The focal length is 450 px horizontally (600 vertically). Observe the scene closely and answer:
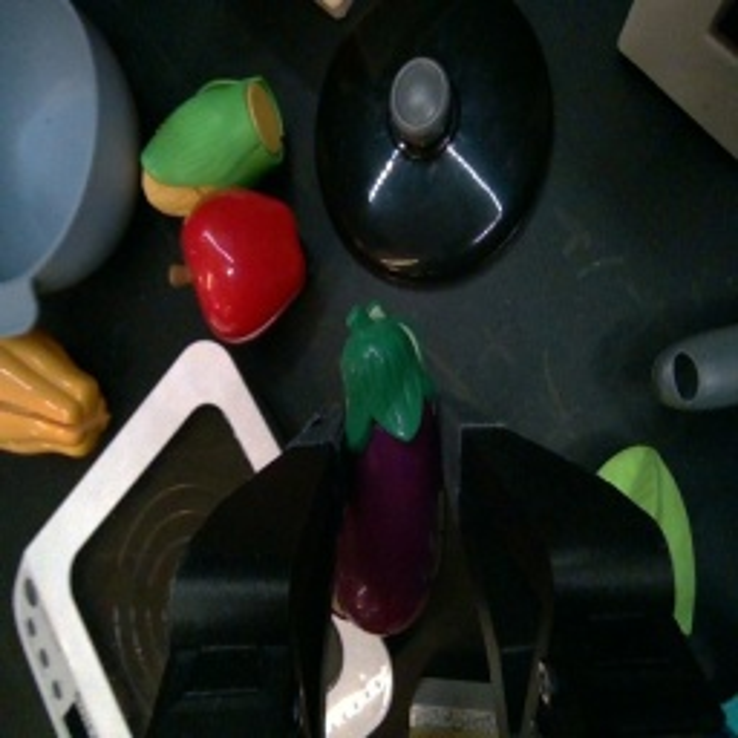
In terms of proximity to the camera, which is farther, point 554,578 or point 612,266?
point 612,266

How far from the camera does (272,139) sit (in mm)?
223

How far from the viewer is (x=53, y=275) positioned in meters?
0.227

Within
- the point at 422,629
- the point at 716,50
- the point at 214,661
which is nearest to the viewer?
the point at 214,661

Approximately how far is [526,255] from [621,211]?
0.139ft

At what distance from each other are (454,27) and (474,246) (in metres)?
0.081

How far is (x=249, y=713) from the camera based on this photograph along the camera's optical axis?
6.5 centimetres

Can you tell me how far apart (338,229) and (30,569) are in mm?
233

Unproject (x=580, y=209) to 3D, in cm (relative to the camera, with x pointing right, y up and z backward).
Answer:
(9.4, 5.3, -20.3)

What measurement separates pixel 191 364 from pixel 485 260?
150mm

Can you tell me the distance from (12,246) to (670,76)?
13.67 inches

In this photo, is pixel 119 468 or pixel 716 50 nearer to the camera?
pixel 716 50

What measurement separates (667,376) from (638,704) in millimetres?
132

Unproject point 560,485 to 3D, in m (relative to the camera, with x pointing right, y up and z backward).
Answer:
(0.037, -0.017, -0.087)

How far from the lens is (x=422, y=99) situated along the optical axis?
20.0cm

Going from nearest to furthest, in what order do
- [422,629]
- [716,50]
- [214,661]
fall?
1. [214,661]
2. [716,50]
3. [422,629]

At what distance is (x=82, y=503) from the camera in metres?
0.251

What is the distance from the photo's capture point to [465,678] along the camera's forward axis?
0.675 feet

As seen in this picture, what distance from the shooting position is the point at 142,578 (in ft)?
0.805

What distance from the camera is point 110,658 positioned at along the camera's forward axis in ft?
0.814

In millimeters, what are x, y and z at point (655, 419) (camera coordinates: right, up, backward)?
(120, -17, -189)

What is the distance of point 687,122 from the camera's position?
19.4cm
